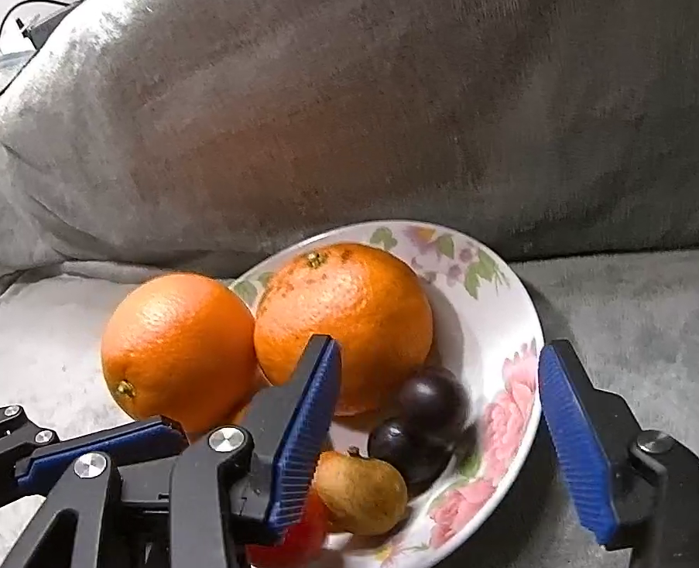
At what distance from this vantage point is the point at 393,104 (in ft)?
0.606

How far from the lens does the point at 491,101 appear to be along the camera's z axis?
17.0cm

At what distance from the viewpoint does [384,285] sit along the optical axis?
0.173m

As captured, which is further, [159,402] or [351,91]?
[351,91]

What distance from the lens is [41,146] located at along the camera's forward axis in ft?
0.941

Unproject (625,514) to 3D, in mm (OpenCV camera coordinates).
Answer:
(42, 39, 61)

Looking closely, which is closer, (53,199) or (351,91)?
(351,91)

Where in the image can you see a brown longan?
[360,494]

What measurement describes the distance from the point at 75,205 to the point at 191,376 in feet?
0.811

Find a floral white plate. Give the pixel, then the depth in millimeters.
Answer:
(513, 358), 160 millimeters

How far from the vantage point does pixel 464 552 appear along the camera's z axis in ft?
0.467

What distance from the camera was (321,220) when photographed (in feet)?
0.821

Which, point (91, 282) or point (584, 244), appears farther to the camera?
point (91, 282)

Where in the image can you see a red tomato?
(289, 545)

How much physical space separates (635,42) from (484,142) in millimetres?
75

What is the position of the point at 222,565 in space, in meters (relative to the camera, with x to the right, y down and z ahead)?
(-0.020, 0.041, 0.059)

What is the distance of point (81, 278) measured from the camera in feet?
1.408

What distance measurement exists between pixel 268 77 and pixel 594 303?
0.565 ft

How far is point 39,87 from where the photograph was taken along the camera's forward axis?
9.94 inches

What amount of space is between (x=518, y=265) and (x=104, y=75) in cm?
23.9
